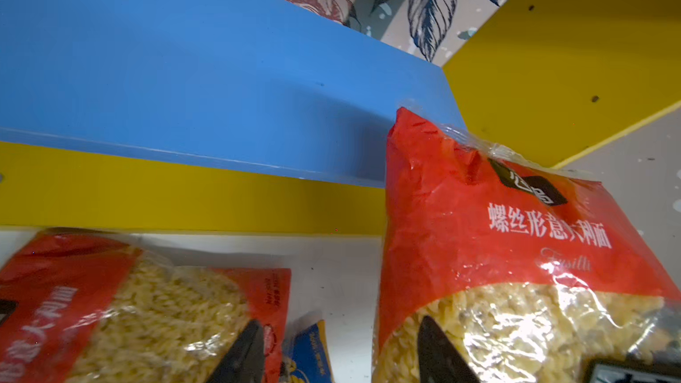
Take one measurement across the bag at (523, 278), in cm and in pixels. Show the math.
Actual span: about 16.3 cm
Edges: (381, 269), (677, 289)
Span in the image = sqrt((677 - 381)^2 + (289 - 269)^2) = 297 px
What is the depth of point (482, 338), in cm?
13.4
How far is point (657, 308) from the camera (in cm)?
15.2
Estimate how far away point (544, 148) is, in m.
0.311
